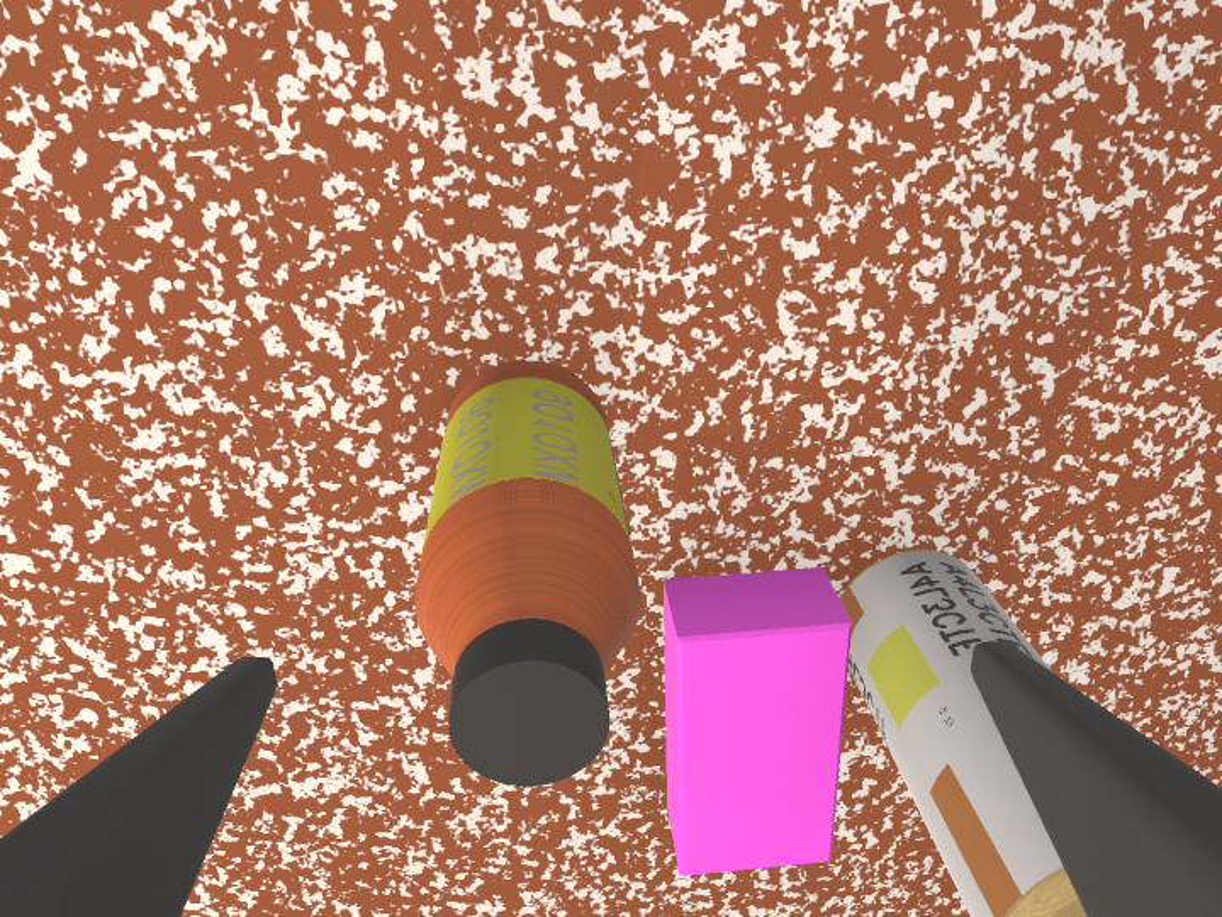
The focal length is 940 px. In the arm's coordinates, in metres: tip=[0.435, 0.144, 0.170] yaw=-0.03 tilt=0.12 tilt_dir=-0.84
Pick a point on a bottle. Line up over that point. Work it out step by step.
Bottle: pixel (526, 573)
Where the gripper would land: (563, 270)
Error right in the picture ≈ -0.013 m
Error up in the picture ≈ -0.033 m
Picture right, in the arm's axes = (cos(yaw), sin(yaw)) = (cos(-0.03), sin(-0.03)) = (1.000, -0.030)
Picture up, in the arm's axes = (-sin(yaw), cos(yaw)) = (0.030, 1.000)
Move = error right × picture right + error up × picture up = -0.013 × (1.000, -0.030) + (-0.033) × (0.030, 1.000) = (-0.014, -0.033) m
Target = tip + move = (0.435, 0.144) + (-0.014, -0.033) = (0.421, 0.111) m
Distance to move = √((-0.014)² + (-0.033)²) = 0.036 m
Lined up already (within 0.02 m)? 0.036 ≥ 0.02, so no
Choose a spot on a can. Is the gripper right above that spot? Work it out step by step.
Can: pixel (952, 729)
Where the gripper would land: (563, 270)
Error right in the picture ≈ 0.095 m
Error up in the picture ≈ -0.107 m
Picture right, in the arm's axes = (cos(yaw), sin(yaw)) = (cos(-0.03), sin(-0.03)) = (1.000, -0.030)
Picture up, in the arm's axes = (-sin(yaw), cos(yaw)) = (0.030, 1.000)
Move = error right × picture right + error up × picture up = 0.095 × (1.000, -0.030) + (-0.107) × (0.030, 1.000) = (0.092, -0.110) m
Target = tip + move = (0.435, 0.144) + (0.092, -0.110) = (0.527, 0.034) m
Distance to move = √(0.092² + (-0.110)²) = 0.143 m
Lined up (within 0.02 m)? 0.143 ≥ 0.02, so no
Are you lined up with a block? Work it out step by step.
Block: pixel (754, 717)
Where the gripper would land: (563, 270)
Error right in the picture ≈ 0.053 m
Error up in the picture ≈ -0.139 m
Picture right, in the arm's axes = (cos(yaw), sin(yaw)) = (cos(-0.03), sin(-0.03)) = (1.000, -0.030)
Picture up, in the arm's axes = (-sin(yaw), cos(yaw)) = (0.030, 1.000)
Move = error right × picture right + error up × picture up = 0.053 × (1.000, -0.030) + (-0.139) × (0.030, 1.000) = (0.049, -0.141) m
Target = tip + move = (0.435, 0.144) + (0.049, -0.141) = (0.484, 0.003) m
Distance to move = √(0.049² + (-0.141)²) = 0.149 m
Lined up (within 0.02 m)? 0.149 ≥ 0.02, so no
